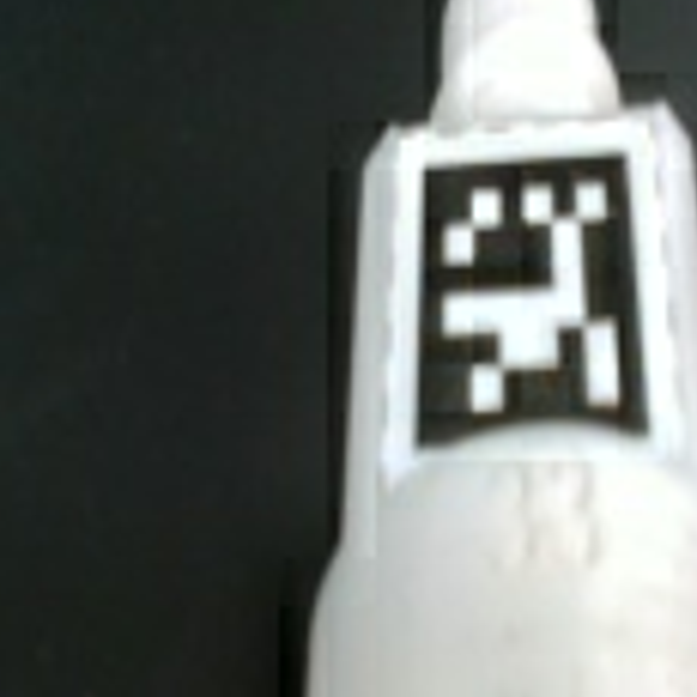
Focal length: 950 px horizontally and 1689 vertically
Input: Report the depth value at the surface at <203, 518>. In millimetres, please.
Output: 122 mm.
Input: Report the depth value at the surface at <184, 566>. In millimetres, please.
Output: 120 mm.
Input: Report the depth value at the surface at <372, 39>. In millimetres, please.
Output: 147 mm.
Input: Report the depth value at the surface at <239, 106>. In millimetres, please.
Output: 143 mm.
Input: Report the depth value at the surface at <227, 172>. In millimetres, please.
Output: 139 mm.
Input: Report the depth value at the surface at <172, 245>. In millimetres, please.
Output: 136 mm.
